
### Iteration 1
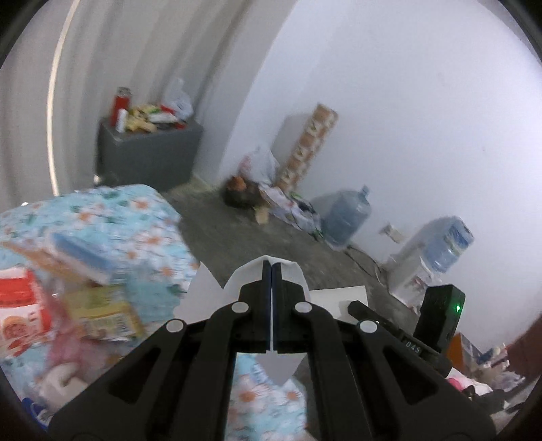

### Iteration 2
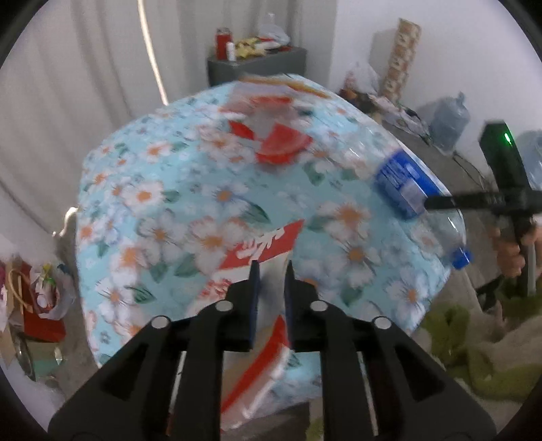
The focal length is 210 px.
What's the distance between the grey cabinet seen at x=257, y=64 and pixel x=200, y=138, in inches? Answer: Roughly 32.4 inches in a straight line.
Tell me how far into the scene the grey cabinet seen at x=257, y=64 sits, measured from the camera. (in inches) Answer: Approximately 33.4 inches.
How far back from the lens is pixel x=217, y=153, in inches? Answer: Looks like 11.8 inches.
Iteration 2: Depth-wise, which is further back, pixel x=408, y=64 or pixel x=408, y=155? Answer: Pixel x=408, y=64 is deeper.
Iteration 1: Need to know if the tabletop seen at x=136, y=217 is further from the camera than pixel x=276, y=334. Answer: yep
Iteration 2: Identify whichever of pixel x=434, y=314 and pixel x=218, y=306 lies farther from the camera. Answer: Looks like pixel x=434, y=314.
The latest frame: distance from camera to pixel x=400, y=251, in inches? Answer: About 8.5 inches from the camera.
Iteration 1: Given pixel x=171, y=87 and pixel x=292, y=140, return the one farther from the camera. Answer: I think pixel x=292, y=140.
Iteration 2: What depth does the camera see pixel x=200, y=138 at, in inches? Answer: About 12.6 inches.
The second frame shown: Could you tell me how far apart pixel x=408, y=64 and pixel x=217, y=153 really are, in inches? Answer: They're about 61.3 inches apart.
